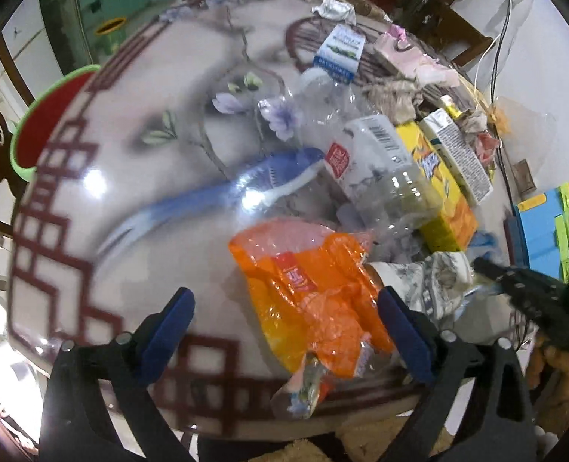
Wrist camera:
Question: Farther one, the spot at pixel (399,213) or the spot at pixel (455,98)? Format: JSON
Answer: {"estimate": "spot at pixel (455,98)"}

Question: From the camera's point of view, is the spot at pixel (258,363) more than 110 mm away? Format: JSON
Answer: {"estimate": true}

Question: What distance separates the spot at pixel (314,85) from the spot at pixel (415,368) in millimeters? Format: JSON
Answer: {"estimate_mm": 225}

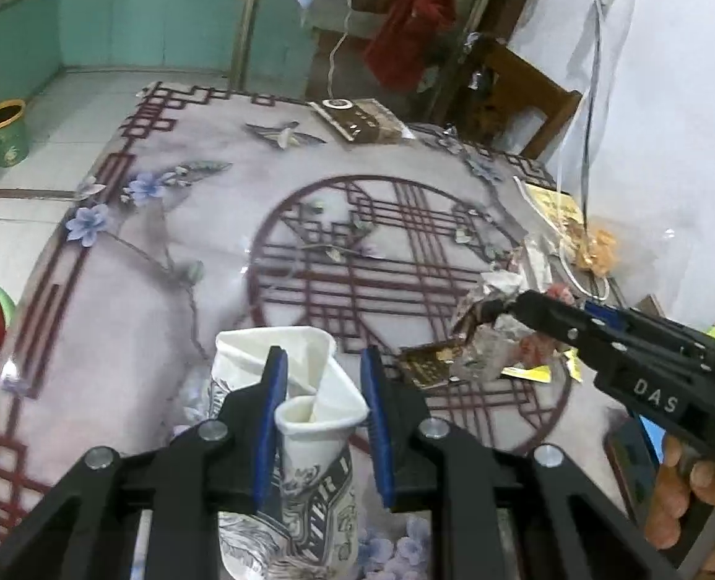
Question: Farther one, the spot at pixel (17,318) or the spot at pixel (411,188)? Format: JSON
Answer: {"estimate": "spot at pixel (411,188)"}

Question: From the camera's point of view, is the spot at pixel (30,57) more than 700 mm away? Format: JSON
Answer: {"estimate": true}

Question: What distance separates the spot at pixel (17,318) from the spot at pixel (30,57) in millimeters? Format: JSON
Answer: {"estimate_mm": 2374}

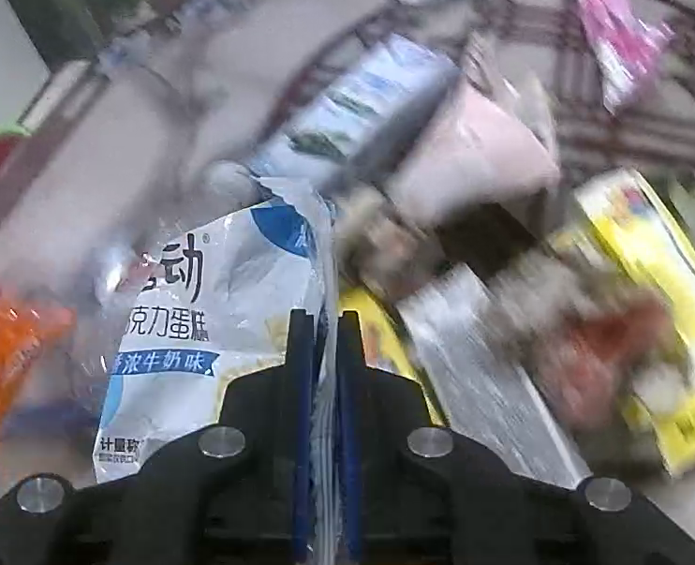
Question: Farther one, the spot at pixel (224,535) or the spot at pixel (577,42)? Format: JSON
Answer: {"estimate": "spot at pixel (577,42)"}

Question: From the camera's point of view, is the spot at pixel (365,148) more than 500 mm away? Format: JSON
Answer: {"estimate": false}

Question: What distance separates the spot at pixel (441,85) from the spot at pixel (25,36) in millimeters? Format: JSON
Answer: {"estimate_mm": 1887}

